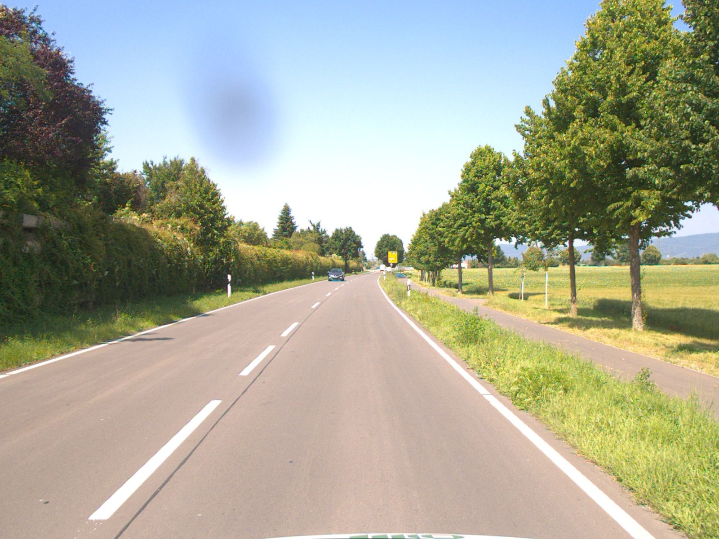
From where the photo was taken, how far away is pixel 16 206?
52.5ft

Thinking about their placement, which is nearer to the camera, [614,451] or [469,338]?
[614,451]

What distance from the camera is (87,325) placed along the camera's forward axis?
1719cm

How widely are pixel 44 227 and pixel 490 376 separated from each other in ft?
41.3

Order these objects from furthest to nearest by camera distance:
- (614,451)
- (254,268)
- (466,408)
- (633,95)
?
(254,268), (633,95), (466,408), (614,451)

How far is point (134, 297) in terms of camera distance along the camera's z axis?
24.2 meters

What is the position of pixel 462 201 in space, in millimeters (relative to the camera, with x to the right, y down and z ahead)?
(7767, -4902, 54585)

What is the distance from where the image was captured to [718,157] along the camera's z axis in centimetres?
1555

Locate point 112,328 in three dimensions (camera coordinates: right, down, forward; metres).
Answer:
(-5.56, 1.26, 16.43)

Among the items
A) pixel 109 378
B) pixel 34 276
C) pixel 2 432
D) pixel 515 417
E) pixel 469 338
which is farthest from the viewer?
pixel 34 276

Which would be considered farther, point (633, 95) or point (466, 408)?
point (633, 95)

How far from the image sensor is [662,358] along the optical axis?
18129mm

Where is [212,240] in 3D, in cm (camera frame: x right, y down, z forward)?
(-788, -151, 3890)

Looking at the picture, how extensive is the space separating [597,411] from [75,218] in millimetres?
16147

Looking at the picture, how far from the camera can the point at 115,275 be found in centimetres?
2184

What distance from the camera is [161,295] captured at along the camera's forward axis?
90.4ft

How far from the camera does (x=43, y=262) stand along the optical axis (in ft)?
57.7

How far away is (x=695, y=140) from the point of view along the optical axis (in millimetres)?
17085

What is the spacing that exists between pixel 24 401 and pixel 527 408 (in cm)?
571

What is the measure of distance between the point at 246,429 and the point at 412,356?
6.33 meters

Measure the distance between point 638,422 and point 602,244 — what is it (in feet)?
86.7

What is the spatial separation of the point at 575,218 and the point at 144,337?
18407mm

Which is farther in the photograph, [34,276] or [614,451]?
[34,276]
